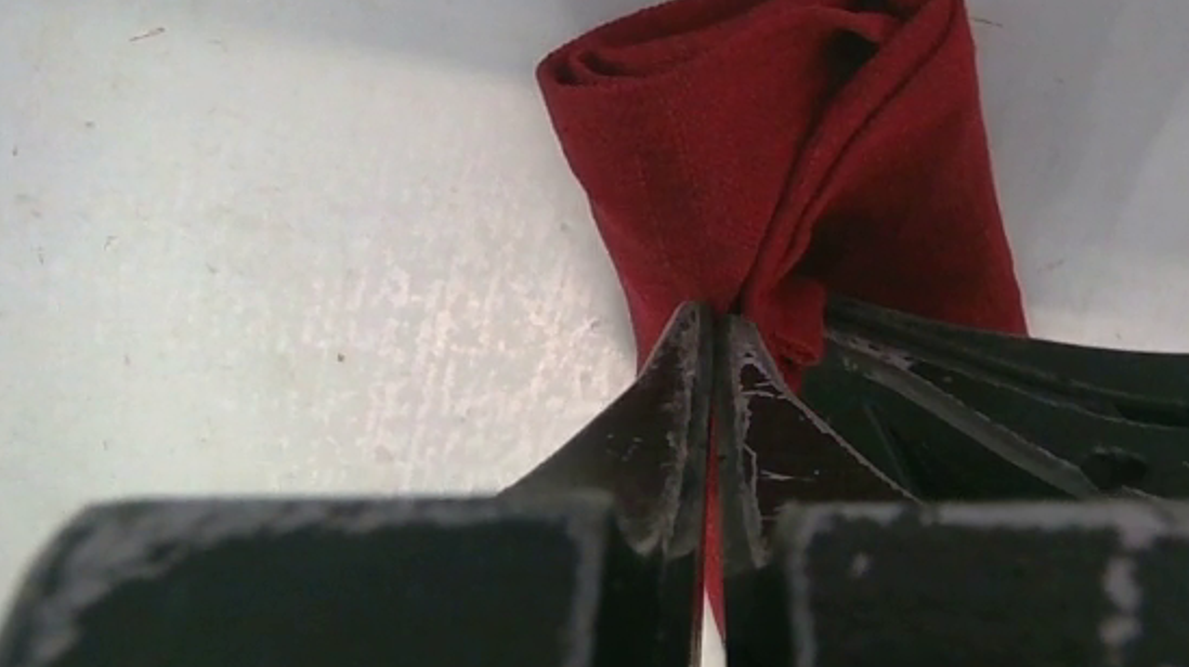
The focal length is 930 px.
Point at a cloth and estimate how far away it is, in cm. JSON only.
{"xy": [765, 109], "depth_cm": 15.5}
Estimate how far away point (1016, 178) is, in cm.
21.3
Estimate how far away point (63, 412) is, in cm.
16.8
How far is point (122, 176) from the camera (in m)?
0.154
